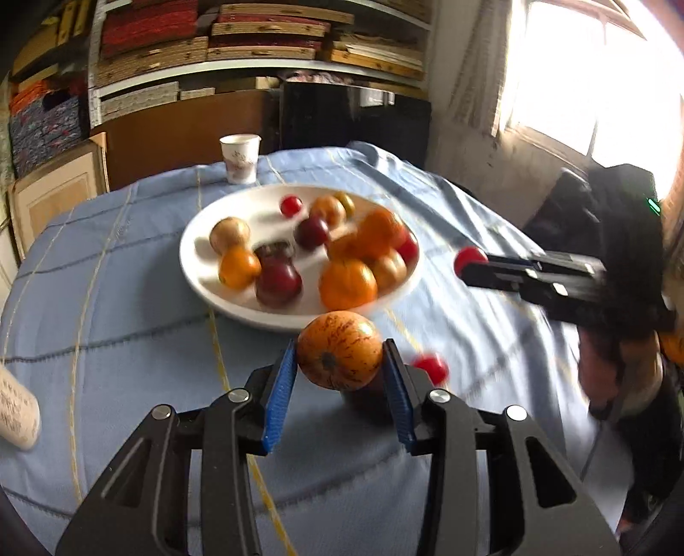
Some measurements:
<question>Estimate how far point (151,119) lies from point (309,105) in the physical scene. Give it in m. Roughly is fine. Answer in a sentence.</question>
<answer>The distance from point (309,105) to point (151,119) is 0.75 m.</answer>
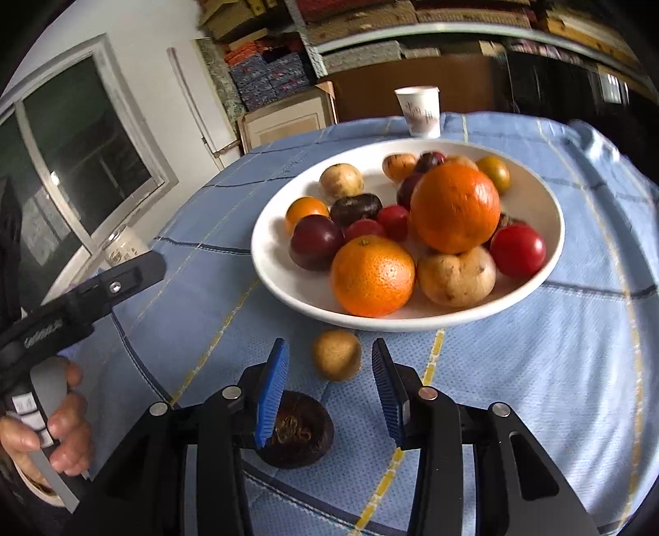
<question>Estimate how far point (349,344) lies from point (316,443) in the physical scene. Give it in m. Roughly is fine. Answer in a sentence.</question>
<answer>The distance from point (316,443) to point (349,344) is 0.05 m.</answer>
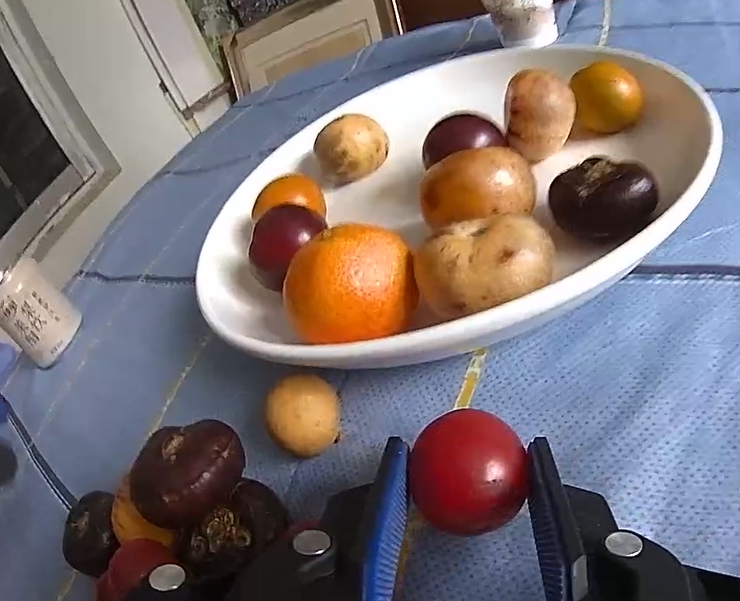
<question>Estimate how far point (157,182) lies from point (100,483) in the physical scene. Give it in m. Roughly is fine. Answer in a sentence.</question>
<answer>The distance from point (100,483) to point (157,182) is 0.44 m.</answer>
